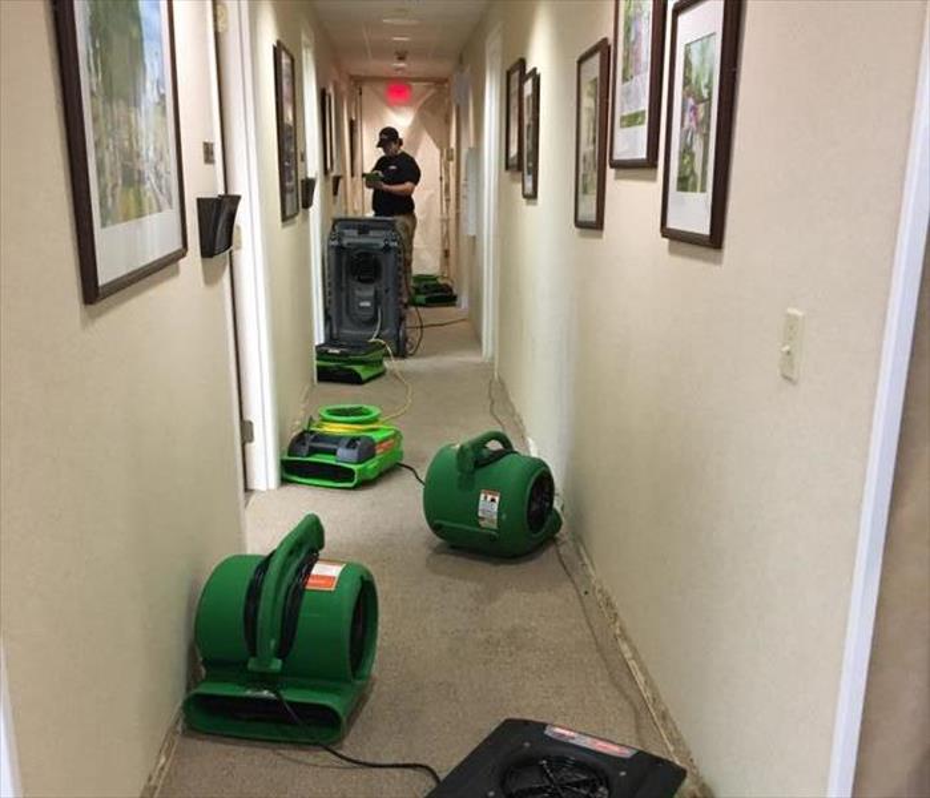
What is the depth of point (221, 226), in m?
2.484
